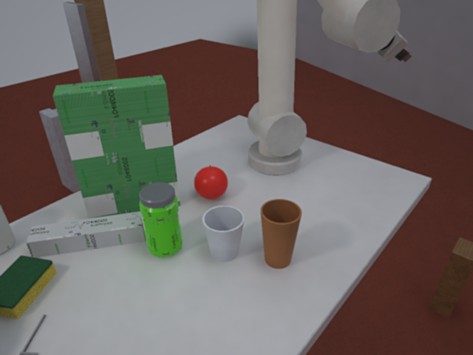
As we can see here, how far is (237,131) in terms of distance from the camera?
1.087 meters

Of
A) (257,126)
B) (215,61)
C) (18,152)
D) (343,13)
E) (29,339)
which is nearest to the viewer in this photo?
(29,339)

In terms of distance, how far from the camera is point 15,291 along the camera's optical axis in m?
0.553

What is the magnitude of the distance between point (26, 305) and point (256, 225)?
41.0 centimetres

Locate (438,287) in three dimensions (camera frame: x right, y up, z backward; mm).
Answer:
(866, -470, -1565)

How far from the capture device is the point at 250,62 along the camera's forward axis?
5093 mm

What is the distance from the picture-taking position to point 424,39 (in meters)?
3.389

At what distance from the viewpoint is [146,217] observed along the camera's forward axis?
1.970ft

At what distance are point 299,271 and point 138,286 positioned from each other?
0.884 feet

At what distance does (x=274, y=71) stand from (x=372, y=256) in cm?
41.4

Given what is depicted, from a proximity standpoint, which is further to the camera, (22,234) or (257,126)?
(257,126)

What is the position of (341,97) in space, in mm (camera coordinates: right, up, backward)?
(1114, 846, -3890)

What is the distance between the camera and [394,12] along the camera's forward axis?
2.254 ft

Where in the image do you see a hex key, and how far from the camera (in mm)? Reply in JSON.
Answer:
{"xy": [31, 339], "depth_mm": 516}

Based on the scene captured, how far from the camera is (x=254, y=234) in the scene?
0.700m

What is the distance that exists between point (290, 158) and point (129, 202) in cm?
38.3

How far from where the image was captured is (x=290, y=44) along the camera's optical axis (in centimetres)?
74.5

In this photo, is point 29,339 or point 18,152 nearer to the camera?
point 29,339
